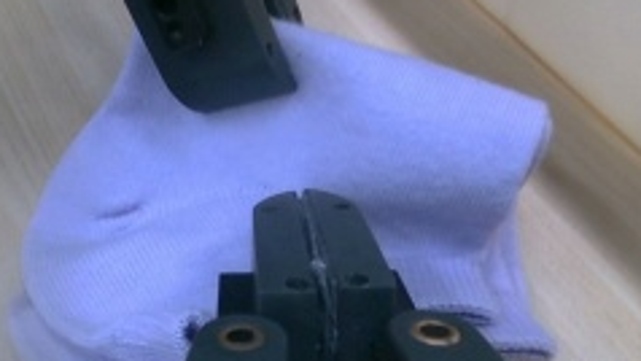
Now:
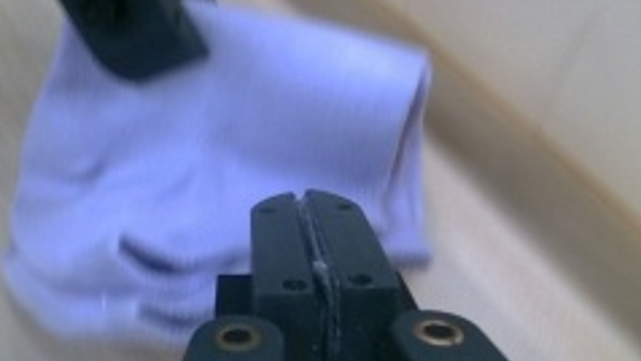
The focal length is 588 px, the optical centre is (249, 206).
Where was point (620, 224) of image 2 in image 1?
out of view
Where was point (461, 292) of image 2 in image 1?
out of view
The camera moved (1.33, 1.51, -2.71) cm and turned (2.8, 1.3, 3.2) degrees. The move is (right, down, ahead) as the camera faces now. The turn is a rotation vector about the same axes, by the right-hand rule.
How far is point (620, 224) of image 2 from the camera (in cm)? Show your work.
Match in image 1: out of view, so can't triangulate
Depth ~ 15.0 cm
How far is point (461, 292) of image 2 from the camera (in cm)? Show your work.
Match in image 1: out of view, so can't triangulate
Depth ~ 14.4 cm
